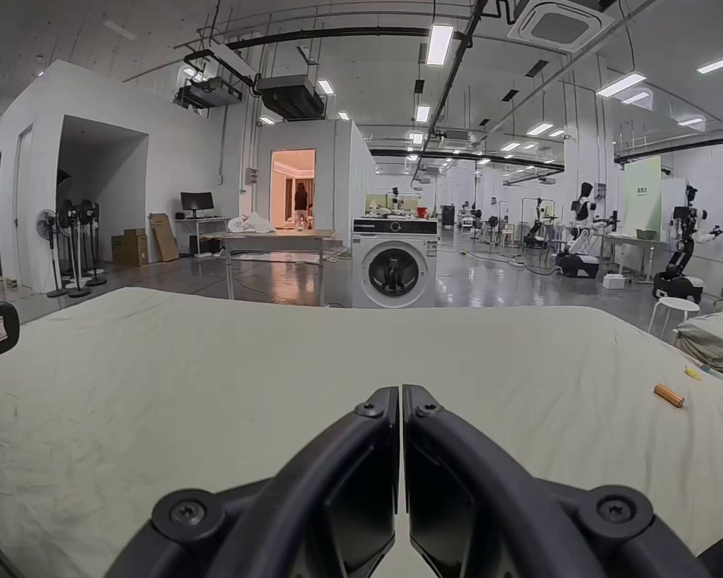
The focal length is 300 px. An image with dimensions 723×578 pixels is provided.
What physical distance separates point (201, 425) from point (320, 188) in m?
6.936

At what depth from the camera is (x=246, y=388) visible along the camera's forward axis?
0.538 meters

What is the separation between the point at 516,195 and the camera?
22.915ft

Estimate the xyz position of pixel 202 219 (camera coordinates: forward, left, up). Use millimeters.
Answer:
(5494, 3255, 1316)

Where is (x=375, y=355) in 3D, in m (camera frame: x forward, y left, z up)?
(0.682, -0.030, -0.152)

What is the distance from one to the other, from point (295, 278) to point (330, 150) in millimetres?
3974

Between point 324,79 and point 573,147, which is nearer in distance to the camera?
point 573,147

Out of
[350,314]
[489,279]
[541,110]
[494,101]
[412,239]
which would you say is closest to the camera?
[350,314]

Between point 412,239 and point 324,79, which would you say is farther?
point 324,79

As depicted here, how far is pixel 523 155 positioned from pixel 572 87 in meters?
2.522

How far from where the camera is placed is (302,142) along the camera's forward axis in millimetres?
6585

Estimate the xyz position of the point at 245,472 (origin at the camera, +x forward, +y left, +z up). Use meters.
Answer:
(0.341, 0.160, -0.244)

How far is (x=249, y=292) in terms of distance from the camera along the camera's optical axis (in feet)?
10.950

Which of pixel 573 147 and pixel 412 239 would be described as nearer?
pixel 412 239

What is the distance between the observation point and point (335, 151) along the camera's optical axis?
656.8 centimetres

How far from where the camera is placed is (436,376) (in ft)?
1.893

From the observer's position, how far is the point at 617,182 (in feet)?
16.391

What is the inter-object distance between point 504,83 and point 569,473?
10009 millimetres

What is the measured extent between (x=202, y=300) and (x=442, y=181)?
24.485 feet

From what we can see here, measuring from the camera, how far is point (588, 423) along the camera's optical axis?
367mm

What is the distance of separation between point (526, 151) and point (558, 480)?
9028mm

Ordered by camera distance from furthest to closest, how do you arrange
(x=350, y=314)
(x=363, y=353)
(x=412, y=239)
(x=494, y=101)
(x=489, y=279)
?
(x=494, y=101), (x=489, y=279), (x=412, y=239), (x=350, y=314), (x=363, y=353)

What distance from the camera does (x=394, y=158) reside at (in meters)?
7.602
